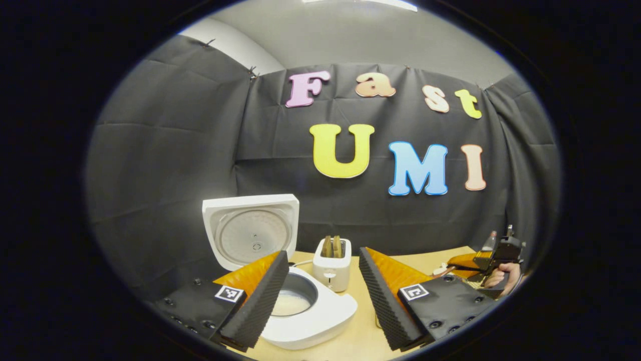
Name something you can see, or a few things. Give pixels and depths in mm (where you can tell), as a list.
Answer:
- white toaster (330,262): 487 mm
- white rice cooker (320,321)

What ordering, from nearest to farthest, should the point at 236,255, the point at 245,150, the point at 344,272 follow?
1. the point at 236,255
2. the point at 344,272
3. the point at 245,150

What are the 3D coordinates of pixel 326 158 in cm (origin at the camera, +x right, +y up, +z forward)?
(2.3, 15.6, 84.9)

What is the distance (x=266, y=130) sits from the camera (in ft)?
3.00

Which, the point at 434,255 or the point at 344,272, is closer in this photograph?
the point at 344,272

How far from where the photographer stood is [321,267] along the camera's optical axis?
478 mm

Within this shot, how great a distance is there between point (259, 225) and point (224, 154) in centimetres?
71.5

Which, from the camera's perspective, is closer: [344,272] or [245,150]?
[344,272]

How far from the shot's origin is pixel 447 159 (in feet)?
2.29

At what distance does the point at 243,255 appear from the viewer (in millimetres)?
371

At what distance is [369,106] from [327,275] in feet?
3.17

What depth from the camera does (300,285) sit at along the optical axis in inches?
16.35

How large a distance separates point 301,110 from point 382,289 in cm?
101.3

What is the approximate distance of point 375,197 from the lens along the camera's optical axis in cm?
81.4

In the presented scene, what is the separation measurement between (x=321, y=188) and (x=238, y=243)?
577 mm

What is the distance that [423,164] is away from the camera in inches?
28.96

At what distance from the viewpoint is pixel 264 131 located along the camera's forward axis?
917 millimetres

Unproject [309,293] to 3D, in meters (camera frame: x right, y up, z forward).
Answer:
(-0.040, -0.393, 0.391)
